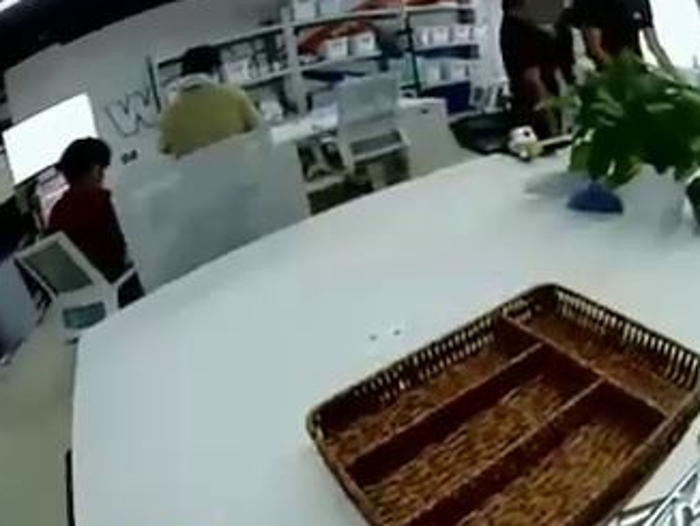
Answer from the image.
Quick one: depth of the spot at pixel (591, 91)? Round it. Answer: The spot at pixel (591, 91) sits about 70 cm away.
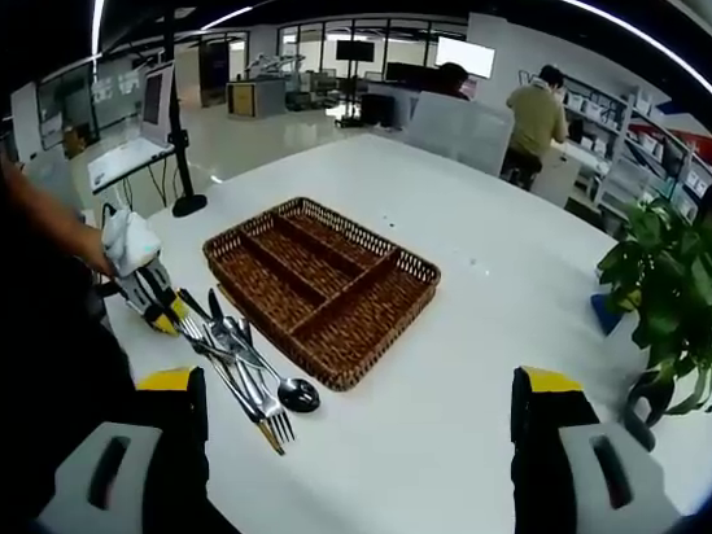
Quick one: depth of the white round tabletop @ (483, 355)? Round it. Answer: The white round tabletop @ (483, 355) sits about 38 cm away.
